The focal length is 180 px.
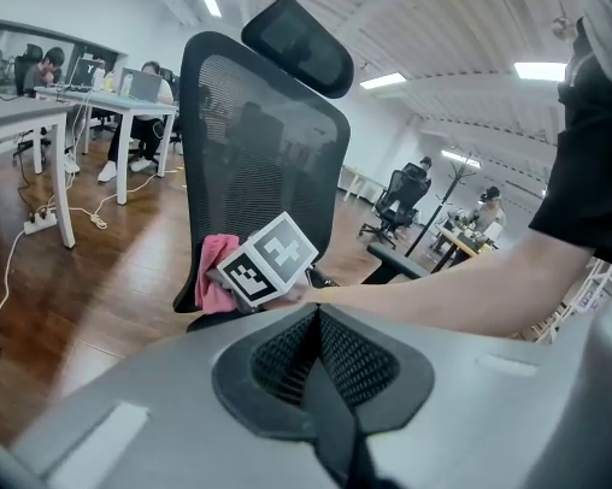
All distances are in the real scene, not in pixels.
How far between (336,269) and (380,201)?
123.3cm

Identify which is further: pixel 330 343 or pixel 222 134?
pixel 222 134

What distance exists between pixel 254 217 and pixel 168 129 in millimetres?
1870

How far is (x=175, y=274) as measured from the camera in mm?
941

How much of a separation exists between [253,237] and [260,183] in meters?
0.20

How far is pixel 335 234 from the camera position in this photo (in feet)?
7.60

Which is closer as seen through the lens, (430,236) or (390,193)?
(390,193)

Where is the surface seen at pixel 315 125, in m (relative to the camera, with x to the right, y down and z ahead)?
(0.021, -0.293, 0.395)

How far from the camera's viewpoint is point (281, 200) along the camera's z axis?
1.282ft

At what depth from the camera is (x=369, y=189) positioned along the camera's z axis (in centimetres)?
398.4

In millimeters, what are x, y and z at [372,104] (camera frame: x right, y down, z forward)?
(1443, -3004, 3108)

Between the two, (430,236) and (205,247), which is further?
(430,236)

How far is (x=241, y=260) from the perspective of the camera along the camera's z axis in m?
0.18

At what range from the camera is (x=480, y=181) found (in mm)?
3316

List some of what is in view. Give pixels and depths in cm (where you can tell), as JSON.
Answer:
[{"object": "black mesh office chair", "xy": [263, 143]}, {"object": "pink cloth", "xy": [211, 253], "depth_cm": 28.5}]

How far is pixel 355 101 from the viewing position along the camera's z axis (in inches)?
120.61

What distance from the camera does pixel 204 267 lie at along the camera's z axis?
0.28 meters

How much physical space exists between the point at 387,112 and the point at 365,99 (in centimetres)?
60.1
